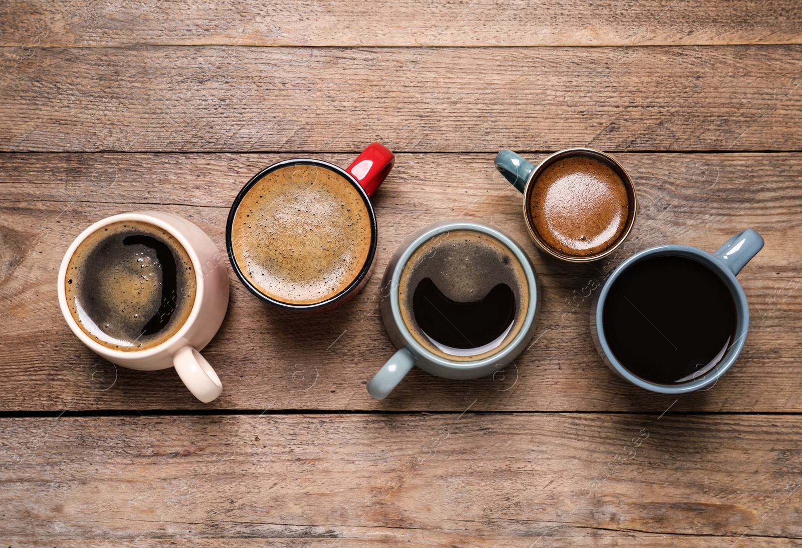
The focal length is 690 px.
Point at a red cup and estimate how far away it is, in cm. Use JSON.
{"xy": [362, 181], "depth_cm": 40.2}
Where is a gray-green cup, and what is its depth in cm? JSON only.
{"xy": [422, 354], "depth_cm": 38.4}
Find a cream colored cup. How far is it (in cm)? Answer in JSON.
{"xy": [193, 323], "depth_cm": 38.5}
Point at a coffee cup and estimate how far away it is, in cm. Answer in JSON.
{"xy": [148, 295], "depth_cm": 39.6}
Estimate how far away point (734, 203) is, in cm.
43.7
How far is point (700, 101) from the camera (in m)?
0.44
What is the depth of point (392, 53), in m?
0.43
